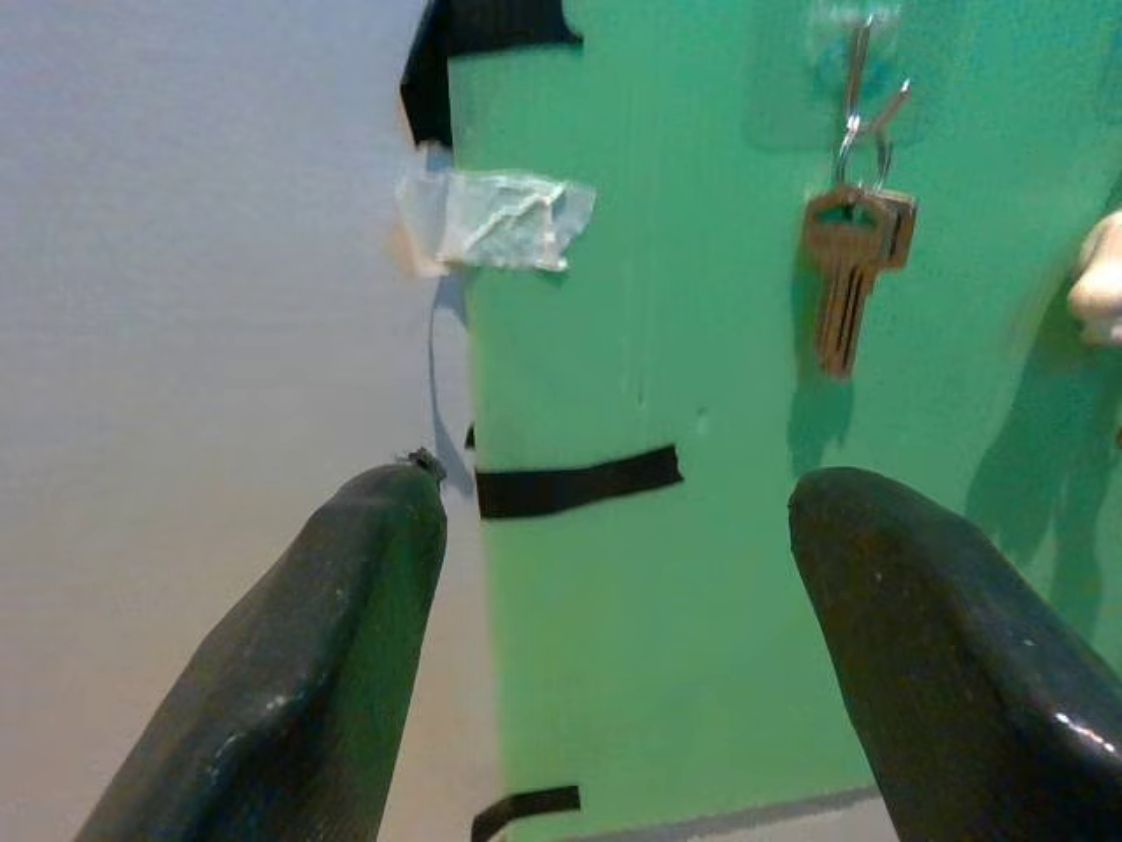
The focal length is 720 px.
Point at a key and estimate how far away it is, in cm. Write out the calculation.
Location: (847, 223)
Edges: (845, 378), (853, 187)
Size in the image = sqrt((853 - 845)^2 + (378 - 187)^2) = 191 px
True size: about 5.2 cm
Depth = focal length * true size / size in the image = 720 * 5.2 / 191 = 19.6 cm
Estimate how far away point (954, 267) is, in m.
0.205
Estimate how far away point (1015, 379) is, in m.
0.228
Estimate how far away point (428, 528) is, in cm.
9.2
